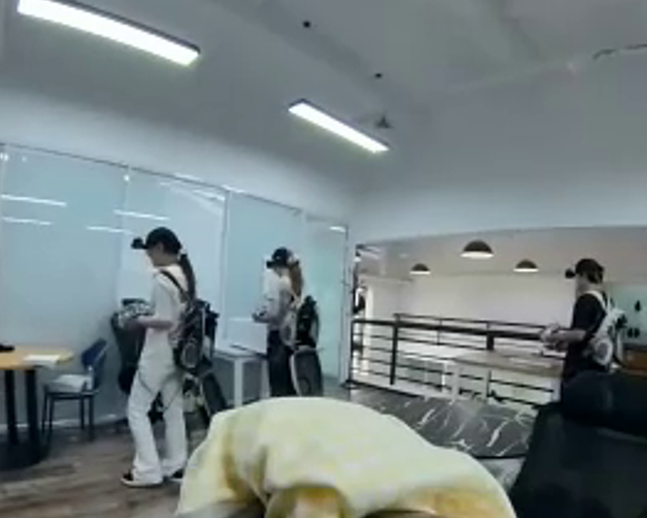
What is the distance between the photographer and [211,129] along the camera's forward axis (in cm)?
461.4

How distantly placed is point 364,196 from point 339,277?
1.529 m

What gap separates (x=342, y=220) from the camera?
6.409 metres

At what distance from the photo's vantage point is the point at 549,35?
3542mm

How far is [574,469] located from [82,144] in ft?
14.986

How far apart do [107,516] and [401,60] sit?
5365 mm

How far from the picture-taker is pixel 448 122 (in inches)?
219.10

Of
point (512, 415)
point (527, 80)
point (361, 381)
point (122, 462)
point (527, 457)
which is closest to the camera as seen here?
point (527, 457)

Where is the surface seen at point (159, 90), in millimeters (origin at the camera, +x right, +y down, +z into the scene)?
(-1880, -2035, 4049)

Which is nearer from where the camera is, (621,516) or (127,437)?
(621,516)

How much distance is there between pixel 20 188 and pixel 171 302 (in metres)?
2.216

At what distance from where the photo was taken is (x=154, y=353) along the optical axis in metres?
2.245

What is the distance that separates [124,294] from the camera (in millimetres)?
3565

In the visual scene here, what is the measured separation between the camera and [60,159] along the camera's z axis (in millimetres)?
3235

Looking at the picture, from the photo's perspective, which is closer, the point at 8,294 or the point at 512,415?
the point at 512,415

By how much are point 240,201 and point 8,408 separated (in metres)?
3.559

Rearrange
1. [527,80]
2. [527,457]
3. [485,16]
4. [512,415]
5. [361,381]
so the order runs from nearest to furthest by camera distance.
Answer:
[527,457] → [512,415] → [485,16] → [527,80] → [361,381]

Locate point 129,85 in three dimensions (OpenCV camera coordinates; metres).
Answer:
(-2.128, -2.023, 3.791)

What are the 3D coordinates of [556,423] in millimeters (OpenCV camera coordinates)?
(923, 607, 1232)

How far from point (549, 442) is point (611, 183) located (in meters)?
4.135

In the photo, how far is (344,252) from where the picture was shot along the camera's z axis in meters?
6.429

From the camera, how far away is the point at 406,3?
3.584 metres

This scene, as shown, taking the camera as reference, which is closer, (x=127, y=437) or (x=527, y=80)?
(x=127, y=437)
